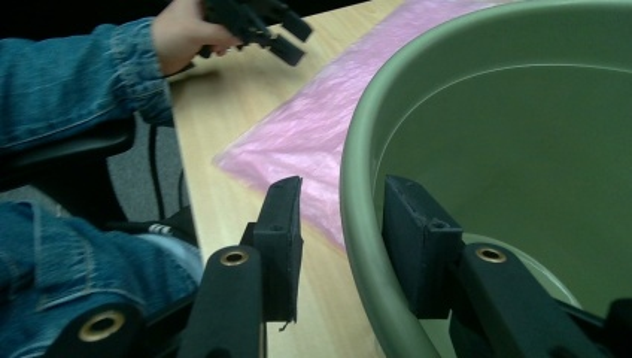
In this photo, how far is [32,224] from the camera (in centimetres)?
25.2

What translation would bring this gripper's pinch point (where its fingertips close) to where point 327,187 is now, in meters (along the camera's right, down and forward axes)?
(0.003, 0.002, 0.222)

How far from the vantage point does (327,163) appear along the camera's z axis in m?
0.357

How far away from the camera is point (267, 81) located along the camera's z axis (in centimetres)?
44.8

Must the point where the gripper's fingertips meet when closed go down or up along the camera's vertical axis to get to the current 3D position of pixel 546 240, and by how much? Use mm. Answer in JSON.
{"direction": "down", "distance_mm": 35}

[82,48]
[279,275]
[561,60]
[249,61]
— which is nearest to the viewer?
[279,275]

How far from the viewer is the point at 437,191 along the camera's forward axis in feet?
0.670

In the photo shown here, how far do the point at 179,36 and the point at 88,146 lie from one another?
0.552ft

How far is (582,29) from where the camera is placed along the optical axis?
16.2cm

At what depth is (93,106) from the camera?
1.219 feet

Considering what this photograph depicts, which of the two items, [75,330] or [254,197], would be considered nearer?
[75,330]

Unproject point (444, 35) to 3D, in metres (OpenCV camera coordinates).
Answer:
(0.063, -0.070, 0.156)

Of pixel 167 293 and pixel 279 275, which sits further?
pixel 167 293

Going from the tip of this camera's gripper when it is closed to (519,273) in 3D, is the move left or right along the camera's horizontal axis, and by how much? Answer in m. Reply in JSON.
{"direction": "right", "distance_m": 0.030}

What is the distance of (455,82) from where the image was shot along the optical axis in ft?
0.580

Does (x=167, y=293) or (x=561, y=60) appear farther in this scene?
(x=167, y=293)

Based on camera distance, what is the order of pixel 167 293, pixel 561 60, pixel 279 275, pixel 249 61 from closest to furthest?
pixel 279 275 → pixel 561 60 → pixel 167 293 → pixel 249 61

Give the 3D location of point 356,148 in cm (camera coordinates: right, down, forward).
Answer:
(1.3, -1.0, 10.5)

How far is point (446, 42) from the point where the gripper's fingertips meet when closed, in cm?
10.4

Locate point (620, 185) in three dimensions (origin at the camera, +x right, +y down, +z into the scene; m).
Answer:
(0.172, 0.004, 0.181)

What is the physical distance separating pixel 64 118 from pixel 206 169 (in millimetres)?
172

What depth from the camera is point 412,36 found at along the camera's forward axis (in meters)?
0.494

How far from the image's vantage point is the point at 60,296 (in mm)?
214

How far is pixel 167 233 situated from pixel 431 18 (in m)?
0.506

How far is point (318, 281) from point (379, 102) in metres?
0.193

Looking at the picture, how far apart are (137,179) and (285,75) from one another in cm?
101.1

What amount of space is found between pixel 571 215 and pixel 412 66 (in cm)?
14.7
